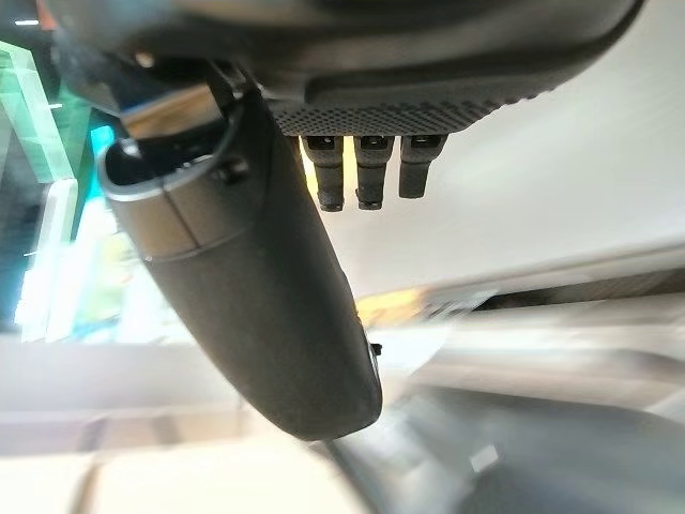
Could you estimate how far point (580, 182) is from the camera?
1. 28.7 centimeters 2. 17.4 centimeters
2
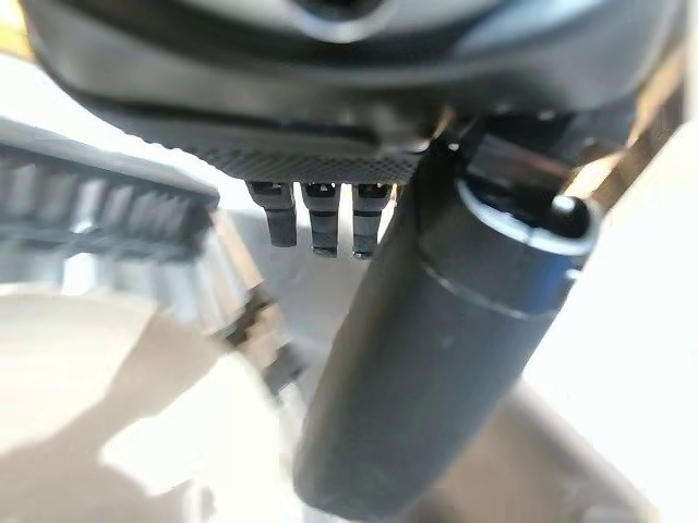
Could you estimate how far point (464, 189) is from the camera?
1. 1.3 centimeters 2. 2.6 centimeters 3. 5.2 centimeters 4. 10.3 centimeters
3
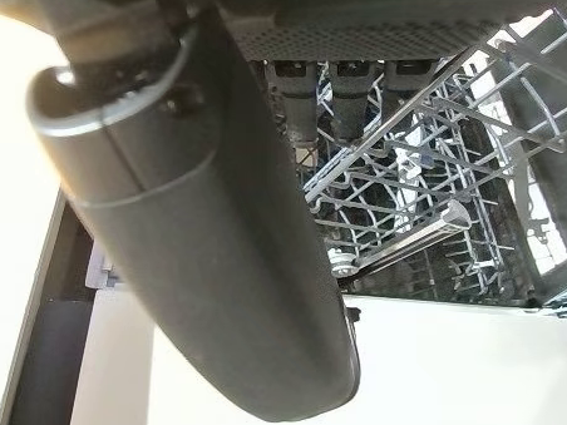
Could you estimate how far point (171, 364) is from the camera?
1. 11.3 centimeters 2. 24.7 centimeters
2
